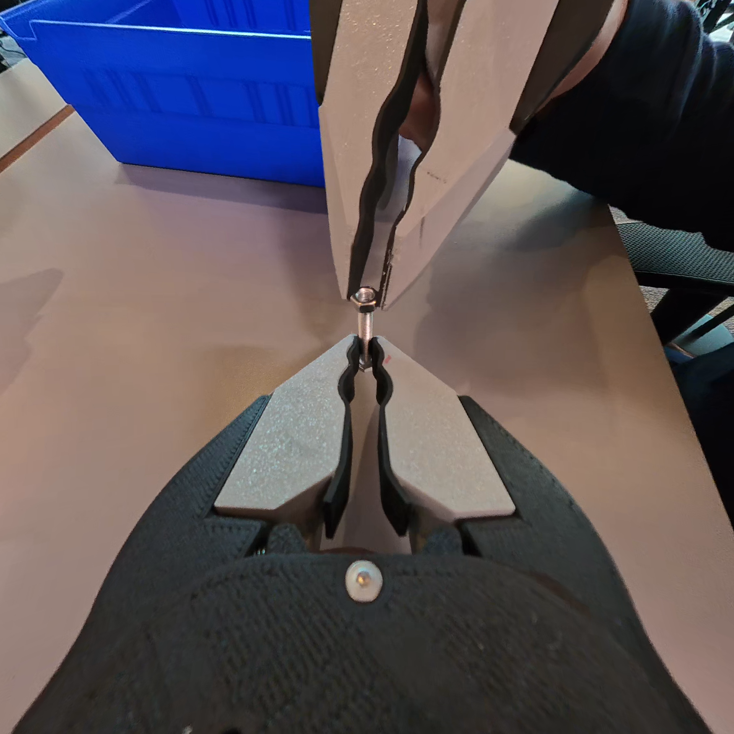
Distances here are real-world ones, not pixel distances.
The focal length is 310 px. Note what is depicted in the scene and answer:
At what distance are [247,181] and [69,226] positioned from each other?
157 millimetres

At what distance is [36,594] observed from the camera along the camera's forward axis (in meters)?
0.141

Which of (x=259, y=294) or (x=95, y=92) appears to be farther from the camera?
(x=95, y=92)

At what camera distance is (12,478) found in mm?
166

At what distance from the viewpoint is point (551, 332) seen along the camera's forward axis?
0.203 metres

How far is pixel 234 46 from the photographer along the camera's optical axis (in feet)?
0.659

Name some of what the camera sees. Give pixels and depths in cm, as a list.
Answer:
- bolt (364, 325): 12.3 cm
- blue bin (179, 99): 24.0 cm
- nut (365, 297): 11.7 cm
- grey worktop (139, 317): 21.8 cm

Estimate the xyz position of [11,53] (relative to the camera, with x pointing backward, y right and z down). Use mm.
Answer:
(-2234, -2577, -2272)

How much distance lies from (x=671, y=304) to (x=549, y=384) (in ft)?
1.146

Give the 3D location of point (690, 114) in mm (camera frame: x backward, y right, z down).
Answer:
(-174, 183, -143)

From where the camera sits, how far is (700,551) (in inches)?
5.60

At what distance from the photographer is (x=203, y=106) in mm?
242

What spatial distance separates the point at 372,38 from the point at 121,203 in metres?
0.297

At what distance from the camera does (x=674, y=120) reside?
0.171 metres

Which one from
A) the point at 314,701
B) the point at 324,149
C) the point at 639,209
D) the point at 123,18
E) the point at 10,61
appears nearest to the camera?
the point at 314,701

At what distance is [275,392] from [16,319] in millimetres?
257

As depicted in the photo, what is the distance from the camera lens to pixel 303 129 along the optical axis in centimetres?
24.1

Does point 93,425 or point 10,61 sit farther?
point 10,61
